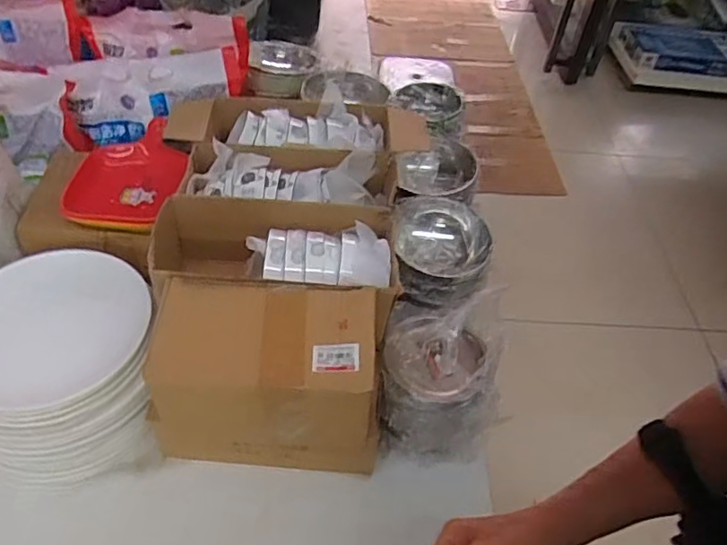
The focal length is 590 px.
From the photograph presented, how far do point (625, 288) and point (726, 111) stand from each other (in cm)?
119.3

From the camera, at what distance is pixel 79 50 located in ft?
3.35

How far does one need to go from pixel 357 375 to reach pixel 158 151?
514 millimetres

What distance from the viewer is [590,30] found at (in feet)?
7.93

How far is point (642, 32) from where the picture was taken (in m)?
2.49

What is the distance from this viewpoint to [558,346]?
1.64 metres

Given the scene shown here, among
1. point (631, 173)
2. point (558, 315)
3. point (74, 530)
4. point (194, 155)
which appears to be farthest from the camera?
point (631, 173)

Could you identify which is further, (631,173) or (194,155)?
(631,173)

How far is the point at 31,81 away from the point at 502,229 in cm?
134.2

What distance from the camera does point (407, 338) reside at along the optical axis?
2.453ft

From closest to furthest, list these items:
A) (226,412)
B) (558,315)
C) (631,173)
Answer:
(226,412)
(558,315)
(631,173)

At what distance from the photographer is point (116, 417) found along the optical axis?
691 millimetres

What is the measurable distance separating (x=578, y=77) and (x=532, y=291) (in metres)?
1.29

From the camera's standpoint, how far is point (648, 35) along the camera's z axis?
8.145ft

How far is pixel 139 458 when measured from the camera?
73.6cm

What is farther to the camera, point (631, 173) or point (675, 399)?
point (631, 173)

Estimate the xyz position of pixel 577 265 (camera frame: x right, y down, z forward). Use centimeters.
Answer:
(64.7, -2.0, 180.2)

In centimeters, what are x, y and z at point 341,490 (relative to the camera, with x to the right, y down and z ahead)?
(-2.8, 27.3, 74.6)

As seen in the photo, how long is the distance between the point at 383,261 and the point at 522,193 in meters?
1.45

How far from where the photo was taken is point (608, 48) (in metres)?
2.45

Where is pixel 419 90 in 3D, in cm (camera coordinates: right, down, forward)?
(10.4, -33.6, 109.5)

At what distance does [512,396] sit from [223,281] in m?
1.20

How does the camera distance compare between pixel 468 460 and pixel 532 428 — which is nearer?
pixel 468 460
